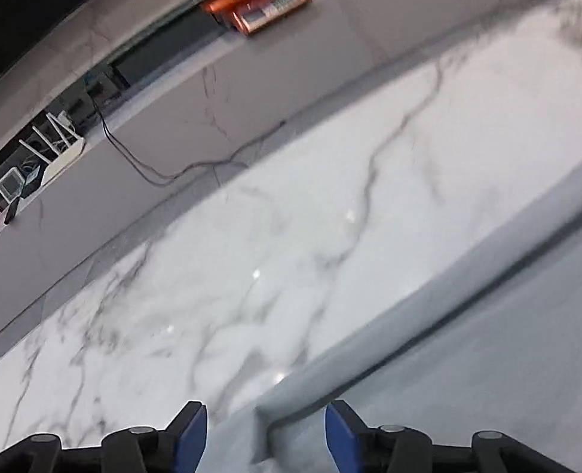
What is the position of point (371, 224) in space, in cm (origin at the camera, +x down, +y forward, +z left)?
(-0.8, 29.4, -5.3)

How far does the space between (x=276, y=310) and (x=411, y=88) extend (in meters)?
0.255

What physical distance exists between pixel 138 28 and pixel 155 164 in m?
0.504

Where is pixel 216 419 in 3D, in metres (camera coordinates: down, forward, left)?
(0.106, 0.241, 0.043)

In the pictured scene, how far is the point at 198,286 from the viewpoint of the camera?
33.7 cm

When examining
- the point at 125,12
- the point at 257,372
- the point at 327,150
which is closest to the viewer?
the point at 257,372

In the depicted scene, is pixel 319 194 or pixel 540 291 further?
pixel 319 194

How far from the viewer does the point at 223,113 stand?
1.351 meters

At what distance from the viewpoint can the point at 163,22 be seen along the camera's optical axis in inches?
54.67

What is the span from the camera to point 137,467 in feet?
0.252

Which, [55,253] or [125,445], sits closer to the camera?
[125,445]

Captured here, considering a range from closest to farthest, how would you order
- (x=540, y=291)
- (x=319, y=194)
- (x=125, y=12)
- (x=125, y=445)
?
(x=125, y=445)
(x=540, y=291)
(x=319, y=194)
(x=125, y=12)

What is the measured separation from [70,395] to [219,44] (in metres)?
1.306

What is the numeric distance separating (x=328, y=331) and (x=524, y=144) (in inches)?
7.45

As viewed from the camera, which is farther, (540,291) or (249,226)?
(249,226)

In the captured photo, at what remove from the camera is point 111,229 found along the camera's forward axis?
1.437 m

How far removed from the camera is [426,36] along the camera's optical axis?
54.35 inches

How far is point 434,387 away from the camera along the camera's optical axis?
19.6cm

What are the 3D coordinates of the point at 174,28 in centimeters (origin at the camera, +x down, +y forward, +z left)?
(-74.3, 141.2, 39.0)

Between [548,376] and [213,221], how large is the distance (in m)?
0.299

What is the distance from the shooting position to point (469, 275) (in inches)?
8.72

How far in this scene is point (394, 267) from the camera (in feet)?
0.850

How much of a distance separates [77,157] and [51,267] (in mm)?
432
